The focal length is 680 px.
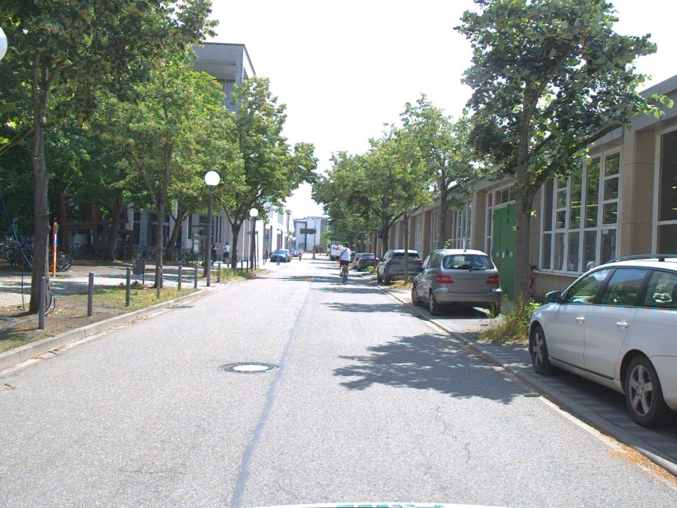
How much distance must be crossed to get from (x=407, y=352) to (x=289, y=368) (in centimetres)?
243

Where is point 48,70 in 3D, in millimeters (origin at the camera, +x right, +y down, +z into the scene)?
(-5232, -3156, 12433)

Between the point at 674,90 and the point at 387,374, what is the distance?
8.64m

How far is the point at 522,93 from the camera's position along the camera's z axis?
12.3 meters

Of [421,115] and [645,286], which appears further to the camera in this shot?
[421,115]

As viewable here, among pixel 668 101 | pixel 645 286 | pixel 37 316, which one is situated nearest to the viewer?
pixel 645 286

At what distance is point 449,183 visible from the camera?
21.9 metres

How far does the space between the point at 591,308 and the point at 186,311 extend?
10678 millimetres

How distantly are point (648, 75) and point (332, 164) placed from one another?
86.6 feet

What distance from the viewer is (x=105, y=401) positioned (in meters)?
6.66

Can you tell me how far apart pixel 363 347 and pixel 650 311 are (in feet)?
17.4

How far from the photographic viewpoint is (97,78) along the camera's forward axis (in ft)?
46.7

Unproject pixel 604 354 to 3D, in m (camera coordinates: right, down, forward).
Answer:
(2.72, 0.98, 6.95)

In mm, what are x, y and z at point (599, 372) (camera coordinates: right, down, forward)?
(2729, 1185, 7095)

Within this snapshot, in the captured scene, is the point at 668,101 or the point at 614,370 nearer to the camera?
the point at 614,370

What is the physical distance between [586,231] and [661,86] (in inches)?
231

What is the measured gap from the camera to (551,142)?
1237cm

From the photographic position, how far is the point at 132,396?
6826 millimetres

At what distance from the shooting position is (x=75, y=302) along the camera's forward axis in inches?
593

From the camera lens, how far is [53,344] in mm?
9689

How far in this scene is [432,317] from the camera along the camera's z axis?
1616cm

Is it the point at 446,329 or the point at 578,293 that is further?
the point at 446,329

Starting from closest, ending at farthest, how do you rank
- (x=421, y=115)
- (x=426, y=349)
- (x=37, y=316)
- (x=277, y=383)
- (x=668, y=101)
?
(x=277, y=383)
(x=426, y=349)
(x=37, y=316)
(x=668, y=101)
(x=421, y=115)
